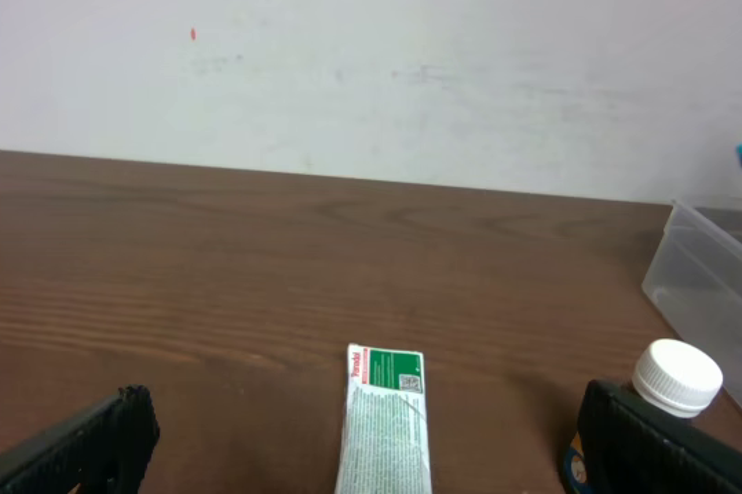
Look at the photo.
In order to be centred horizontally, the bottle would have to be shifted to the left.
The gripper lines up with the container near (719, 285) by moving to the right.
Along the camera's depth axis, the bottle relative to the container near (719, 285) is closer.
